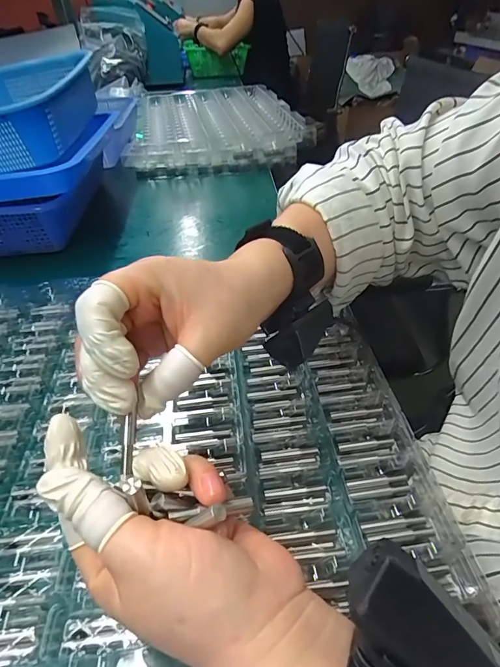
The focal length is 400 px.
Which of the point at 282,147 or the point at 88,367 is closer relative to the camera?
the point at 88,367

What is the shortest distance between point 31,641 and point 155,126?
42.96 inches

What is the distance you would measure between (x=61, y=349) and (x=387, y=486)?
1.077 ft

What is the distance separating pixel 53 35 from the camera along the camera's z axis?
1.178 m

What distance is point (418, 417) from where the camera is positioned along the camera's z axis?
2.885 ft

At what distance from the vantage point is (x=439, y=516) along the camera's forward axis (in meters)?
0.259

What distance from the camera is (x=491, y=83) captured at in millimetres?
286

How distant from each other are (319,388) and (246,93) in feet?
3.377

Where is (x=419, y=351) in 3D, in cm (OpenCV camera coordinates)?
(38.5, 4.1, 91.0)

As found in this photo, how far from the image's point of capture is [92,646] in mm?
221

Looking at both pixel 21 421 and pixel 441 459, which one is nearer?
pixel 21 421

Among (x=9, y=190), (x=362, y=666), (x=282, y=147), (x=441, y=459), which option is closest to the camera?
(x=362, y=666)

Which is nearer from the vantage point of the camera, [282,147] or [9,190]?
[9,190]

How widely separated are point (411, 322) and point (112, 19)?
4.896ft

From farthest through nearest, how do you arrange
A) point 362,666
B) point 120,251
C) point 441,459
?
point 120,251
point 441,459
point 362,666

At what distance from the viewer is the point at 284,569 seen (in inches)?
6.87

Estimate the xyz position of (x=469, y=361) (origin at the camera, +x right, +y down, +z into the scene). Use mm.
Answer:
(205, 26, 375)

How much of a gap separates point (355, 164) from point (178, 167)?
57.2cm

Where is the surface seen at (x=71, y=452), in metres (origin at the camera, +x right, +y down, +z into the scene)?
(-0.085, 0.057, 0.191)

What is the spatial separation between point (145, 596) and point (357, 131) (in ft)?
8.199

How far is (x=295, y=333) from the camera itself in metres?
0.276

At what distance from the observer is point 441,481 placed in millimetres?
356

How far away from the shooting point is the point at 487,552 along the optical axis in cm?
27.4
